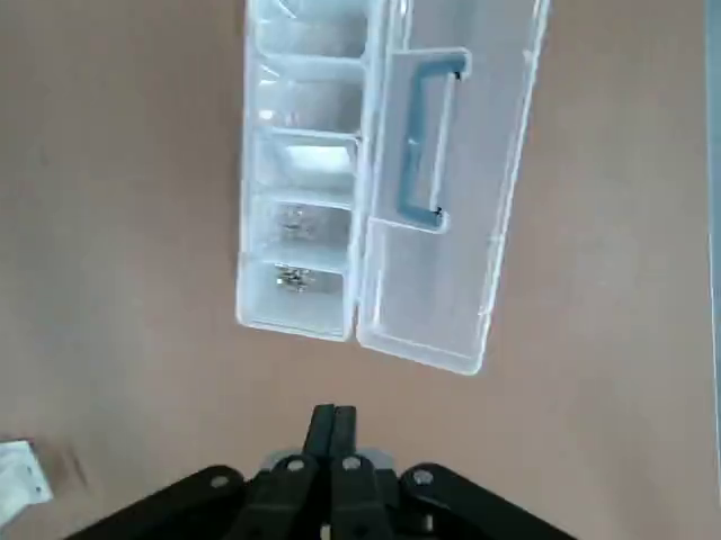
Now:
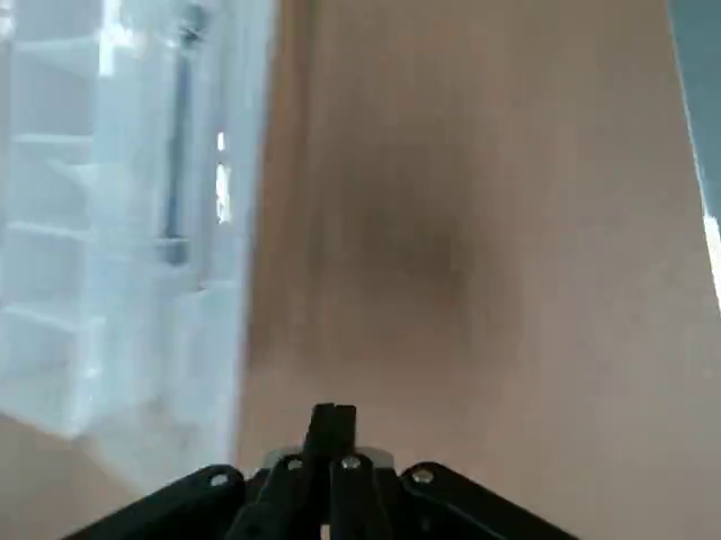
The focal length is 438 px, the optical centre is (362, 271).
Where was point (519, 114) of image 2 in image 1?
[616, 121]
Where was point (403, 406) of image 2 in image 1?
[527, 299]
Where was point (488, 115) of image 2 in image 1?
[597, 120]
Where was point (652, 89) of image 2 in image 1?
[693, 113]
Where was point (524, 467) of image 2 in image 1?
[599, 324]
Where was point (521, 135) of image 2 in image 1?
[616, 134]
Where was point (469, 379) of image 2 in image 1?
[571, 279]
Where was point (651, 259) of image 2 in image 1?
[680, 208]
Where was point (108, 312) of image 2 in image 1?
[374, 257]
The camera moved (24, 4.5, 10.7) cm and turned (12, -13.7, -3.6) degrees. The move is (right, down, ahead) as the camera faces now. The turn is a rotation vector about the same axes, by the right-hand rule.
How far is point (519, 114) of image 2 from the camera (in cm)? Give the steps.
Match in image 1: (616, 121)
Lens distortion: small
With the camera's turn undone = (616, 121) rotated by (-12, 13.7, 3.6) degrees = (771, 221)
Disparity in x = 771 − 519 = 252 px
Pixels from centre = 771 − 362 = 409 px
Depth = (focal length × move right − pixels from centre × move ahead) ÷ disparity = (438 × 24 − 409 × 10.7) ÷ 252 = (10512 − 4376.3) ÷ 252 = 6135.7 ÷ 252 = 24.3 cm
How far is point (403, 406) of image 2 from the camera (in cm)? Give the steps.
Match in image 1: (527, 299)
Lens distortion: small
With the camera's turn undone = (527, 299) rotated by (-12, 13.7, 3.6) degrees = (666, 421)
Disparity in x = 666 − 403 = 263 px
Pixels from centre = 666 − 362 = 304 px
Depth = (focal length × move right − pixels from centre × move ahead) ÷ disparity = (438 × 24 − 304 × 10.7) ÷ 263 = (10512 − 3252.8) ÷ 263 = 7259.2 ÷ 263 = 27.6 cm
